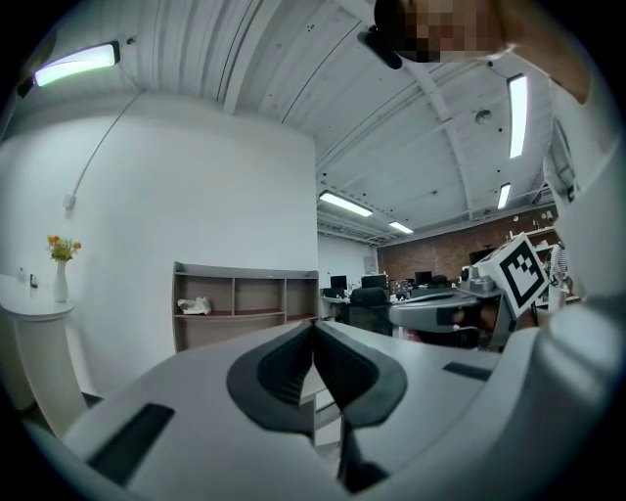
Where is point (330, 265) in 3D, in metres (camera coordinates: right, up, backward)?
(0.487, -0.452, -4.157)

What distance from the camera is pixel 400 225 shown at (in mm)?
3416

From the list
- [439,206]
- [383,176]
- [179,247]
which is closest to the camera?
[179,247]

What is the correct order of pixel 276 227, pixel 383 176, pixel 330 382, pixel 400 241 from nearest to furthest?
pixel 330 382 → pixel 276 227 → pixel 383 176 → pixel 400 241

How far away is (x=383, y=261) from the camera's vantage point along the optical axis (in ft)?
16.851

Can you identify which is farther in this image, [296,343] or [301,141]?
[301,141]

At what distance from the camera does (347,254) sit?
15.250ft

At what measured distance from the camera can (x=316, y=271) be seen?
1.066 m

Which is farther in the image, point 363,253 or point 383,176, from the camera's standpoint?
point 363,253

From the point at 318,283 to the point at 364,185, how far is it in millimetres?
2220

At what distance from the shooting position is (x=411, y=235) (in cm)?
457.2

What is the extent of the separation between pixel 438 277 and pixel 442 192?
1798 mm

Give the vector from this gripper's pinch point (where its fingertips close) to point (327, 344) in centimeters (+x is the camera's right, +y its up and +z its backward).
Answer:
(0.1, -0.9, 2.3)

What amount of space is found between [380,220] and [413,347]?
4.251m

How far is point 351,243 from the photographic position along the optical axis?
4878mm

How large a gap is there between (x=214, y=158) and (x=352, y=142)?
1.582 metres

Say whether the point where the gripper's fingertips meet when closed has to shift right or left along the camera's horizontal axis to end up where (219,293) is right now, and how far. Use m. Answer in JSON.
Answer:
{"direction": "left", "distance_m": 0.568}

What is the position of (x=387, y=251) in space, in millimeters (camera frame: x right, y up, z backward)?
(2798, -80, -5170)

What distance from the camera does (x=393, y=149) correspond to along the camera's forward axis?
1632 mm

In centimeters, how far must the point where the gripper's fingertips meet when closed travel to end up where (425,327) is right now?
12.4

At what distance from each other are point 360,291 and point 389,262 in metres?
4.346

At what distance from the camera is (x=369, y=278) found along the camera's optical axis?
9.496 ft

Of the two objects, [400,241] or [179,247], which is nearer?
[179,247]

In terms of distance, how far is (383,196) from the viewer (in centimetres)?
280.9

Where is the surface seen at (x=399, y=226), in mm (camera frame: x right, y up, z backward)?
(2245, 606, -3485)

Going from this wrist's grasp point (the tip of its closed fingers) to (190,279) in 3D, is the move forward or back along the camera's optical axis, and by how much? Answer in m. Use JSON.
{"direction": "forward", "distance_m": 0.589}

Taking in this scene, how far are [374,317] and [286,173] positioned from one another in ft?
5.135
